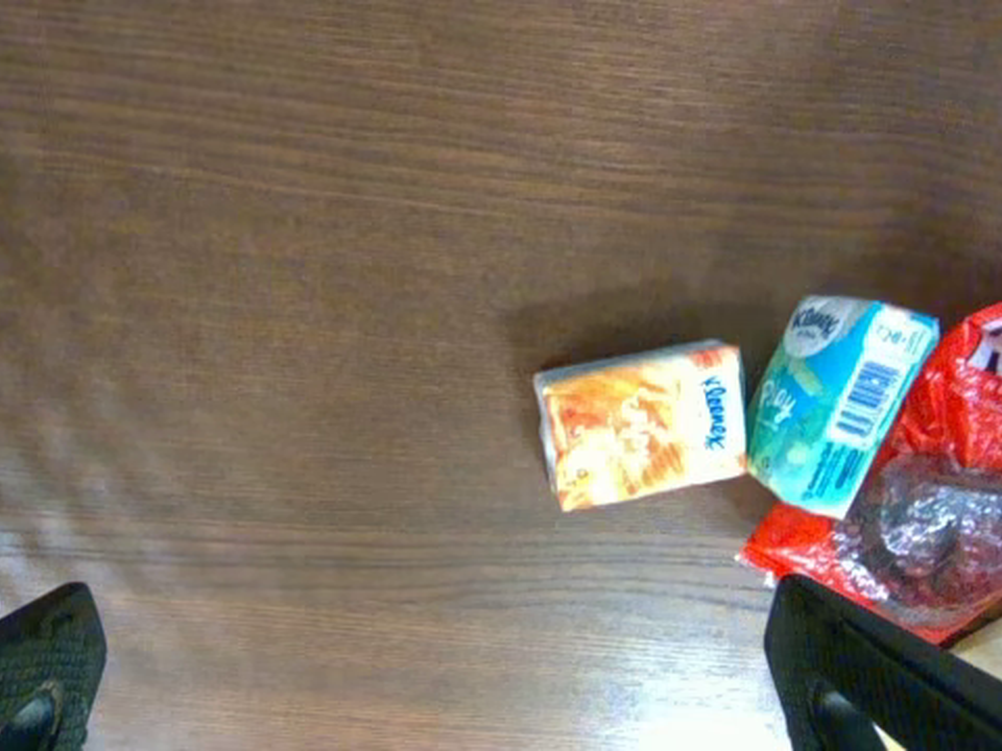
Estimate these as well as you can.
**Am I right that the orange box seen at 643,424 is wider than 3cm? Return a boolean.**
true

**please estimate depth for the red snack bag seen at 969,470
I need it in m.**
The red snack bag seen at 969,470 sits about 0.255m away.

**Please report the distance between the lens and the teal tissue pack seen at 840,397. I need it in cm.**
About 23.2cm from the camera.

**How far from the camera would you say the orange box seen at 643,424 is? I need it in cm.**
Somewhere near 25.8cm.

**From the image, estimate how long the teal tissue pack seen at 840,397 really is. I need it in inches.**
I'd say 3.0in.

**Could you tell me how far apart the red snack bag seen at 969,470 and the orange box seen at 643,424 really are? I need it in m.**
0.125m or so.

